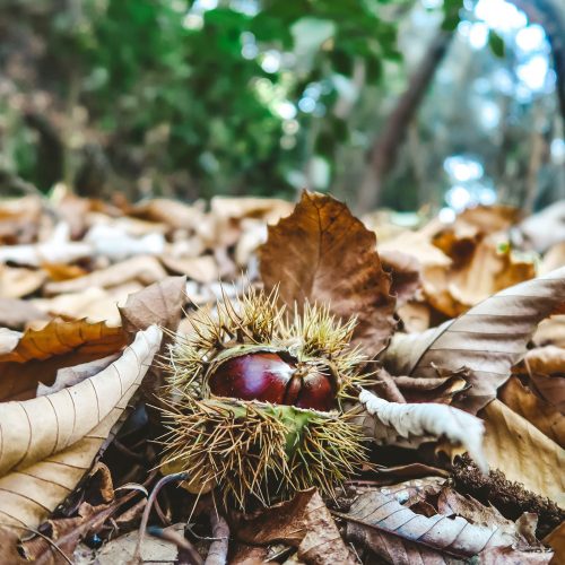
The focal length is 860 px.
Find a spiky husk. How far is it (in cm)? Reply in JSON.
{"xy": [260, 448], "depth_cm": 25.1}
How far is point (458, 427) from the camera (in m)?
0.213
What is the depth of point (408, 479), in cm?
27.4
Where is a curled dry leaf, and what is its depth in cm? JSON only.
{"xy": [330, 267], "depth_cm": 30.9}
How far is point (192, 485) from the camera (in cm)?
26.1
